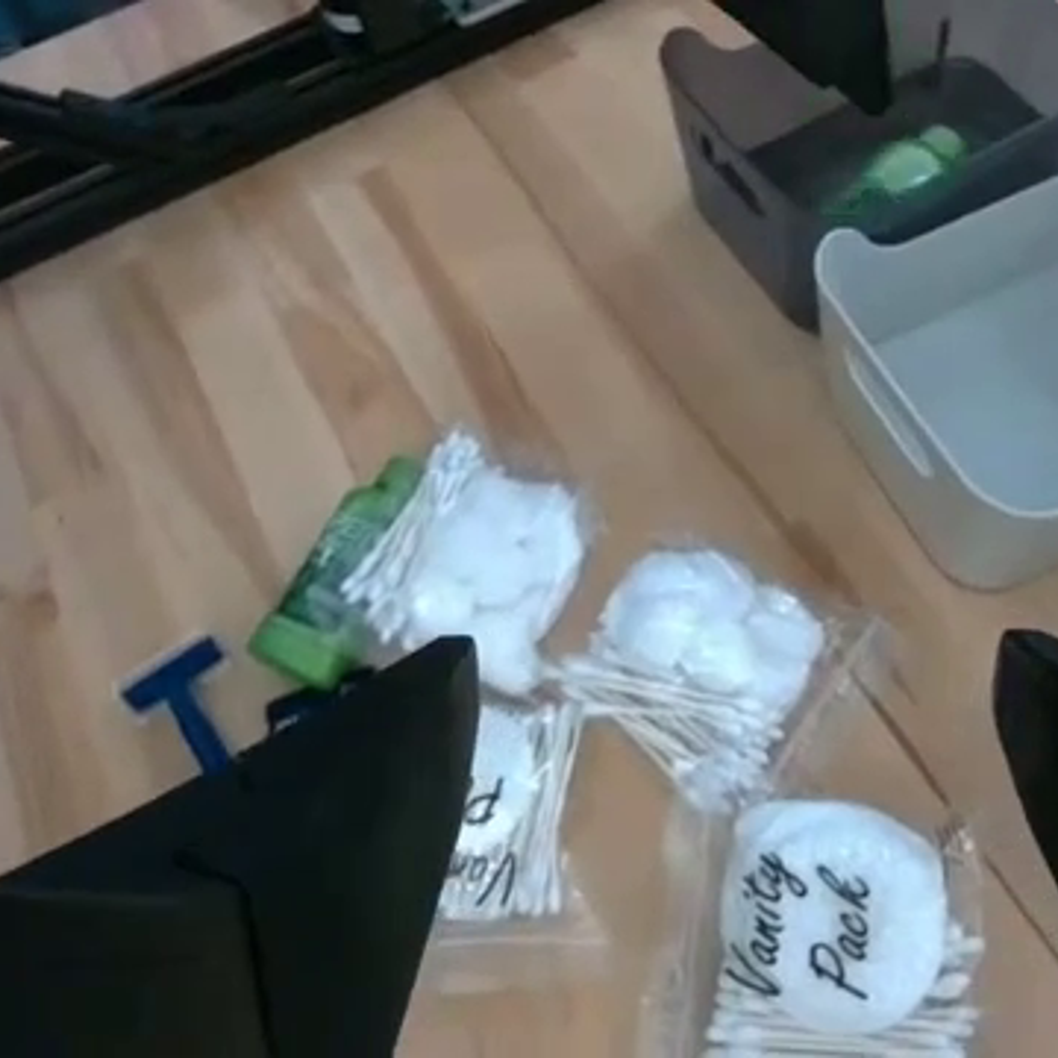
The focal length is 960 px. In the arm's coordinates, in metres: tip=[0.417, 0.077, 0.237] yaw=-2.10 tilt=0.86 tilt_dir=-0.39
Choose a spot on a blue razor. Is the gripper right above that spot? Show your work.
Blue razor: pixel (177, 700)
Going straight down, the gripper lands at: (813, 912)
Offset right in the image ~ -0.242 m
Offset up in the image ~ 0.082 m
Image right, in the arm's axes = (cos(yaw), sin(yaw)) = (cos(-2.10), sin(-2.10)) = (-0.505, -0.863)
Image up, in the arm's axes = (-sin(yaw), cos(yaw)) = (0.863, -0.505)
Move = offset right * image right + offset up * image up = -0.242 * (-0.505, -0.863) + 0.082 * (0.863, -0.505) = (0.193, 0.167) m
Goal = tip + move = (0.417, 0.077) + (0.193, 0.167) = (0.610, 0.244) m
Distance to move = sqrt(0.193**2 + 0.167**2) = 0.255 m
Lined up (within 0.02 m)? 0.255 >= 0.02, so no
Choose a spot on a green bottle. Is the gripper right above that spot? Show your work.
Green bottle: pixel (333, 574)
Going straight down, the gripper lands at: (813, 912)
Offset right in the image ~ -0.175 m
Offset up in the image ~ 0.123 m
Image right, in the arm's axes = (cos(yaw), sin(yaw)) = (cos(-2.10), sin(-2.10)) = (-0.505, -0.863)
Image up, in the arm's axes = (-sin(yaw), cos(yaw)) = (0.863, -0.505)
Move = offset right * image right + offset up * image up = -0.175 * (-0.505, -0.863) + 0.123 * (0.863, -0.505) = (0.195, 0.089) m
Goal = tip + move = (0.417, 0.077) + (0.195, 0.089) = (0.612, 0.166) m
Distance to move = sqrt(0.195**2 + 0.089**2) = 0.214 m
Lined up (within 0.02 m)? 0.214 >= 0.02, so no
